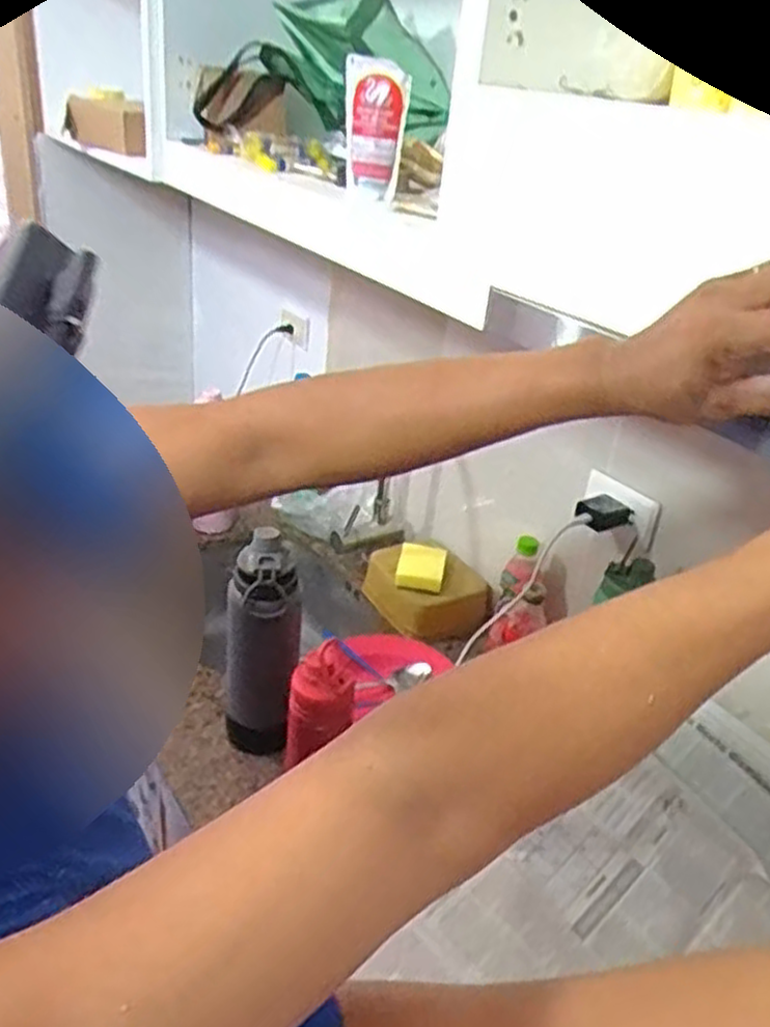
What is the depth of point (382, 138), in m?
0.899
